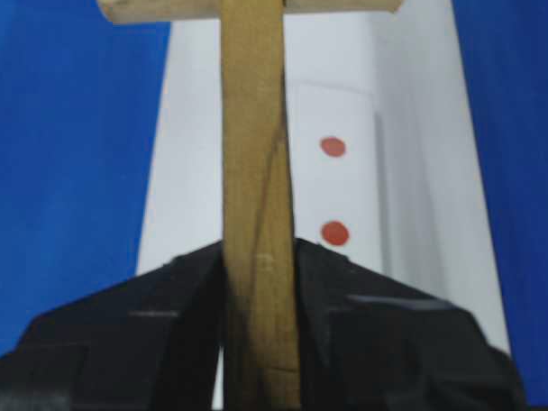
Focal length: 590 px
In this photo, does the point at 50,296 lie less than 64 centimeters from the point the shot was taken from?
[A] No [B] Yes

[B] Yes

Please identify which of the point at 260,7 and the point at 69,181 is nearest the camera.
[A] the point at 69,181 [B] the point at 260,7

[B] the point at 260,7

Which is farther away in this picture, the point at 520,345 or the point at 378,328?
[A] the point at 520,345 [B] the point at 378,328

[A] the point at 520,345

Compute the depth of the point at 36,35 in camera coordinates.
[A] 75.3 centimeters [B] 37.9 centimeters [C] 19.1 centimeters

[B] 37.9 centimeters

